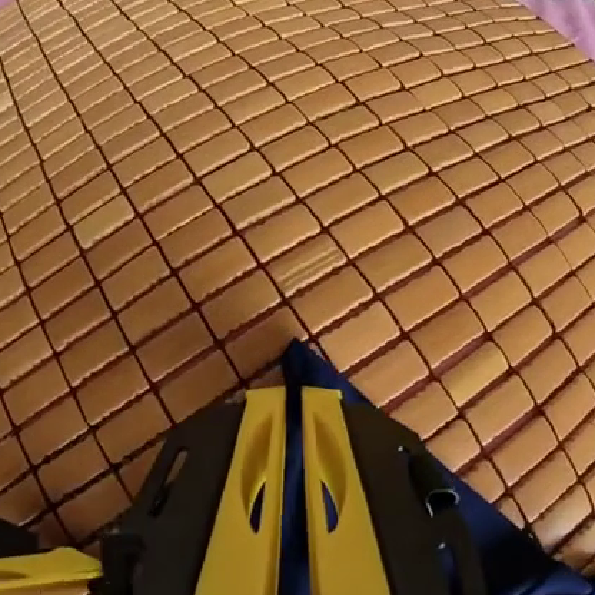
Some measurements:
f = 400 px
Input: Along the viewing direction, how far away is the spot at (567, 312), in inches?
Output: 8.1
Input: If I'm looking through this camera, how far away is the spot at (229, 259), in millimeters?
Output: 211
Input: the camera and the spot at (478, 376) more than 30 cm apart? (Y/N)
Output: N.
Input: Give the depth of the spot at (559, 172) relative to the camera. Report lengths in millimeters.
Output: 246
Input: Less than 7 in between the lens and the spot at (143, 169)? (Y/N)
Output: N.
